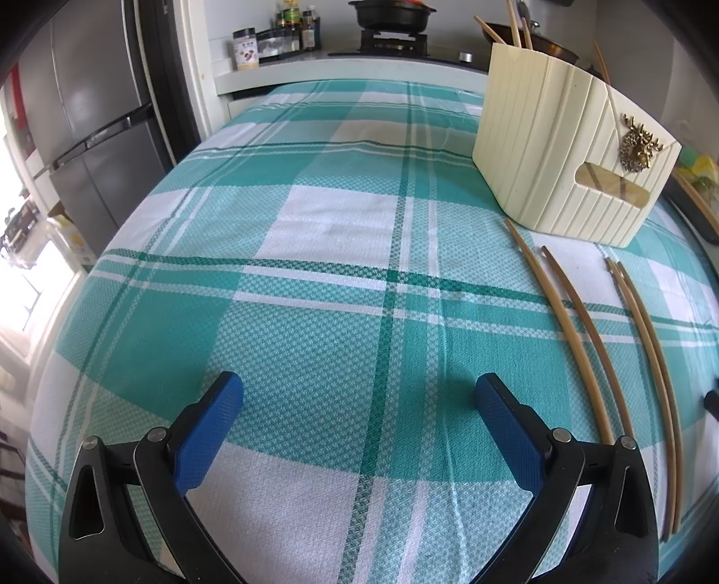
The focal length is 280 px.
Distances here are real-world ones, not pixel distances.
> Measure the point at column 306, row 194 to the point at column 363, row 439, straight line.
Best guess: 16.2 centimeters.
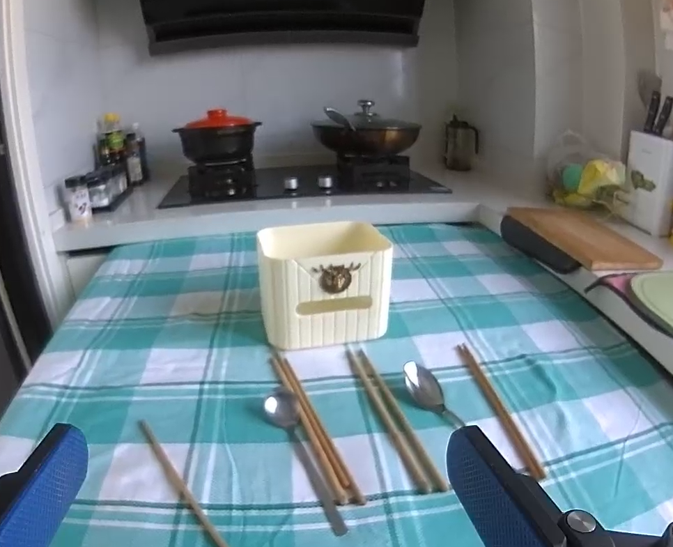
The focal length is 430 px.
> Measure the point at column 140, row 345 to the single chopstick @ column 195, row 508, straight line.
Best guess: 28.9 centimeters.
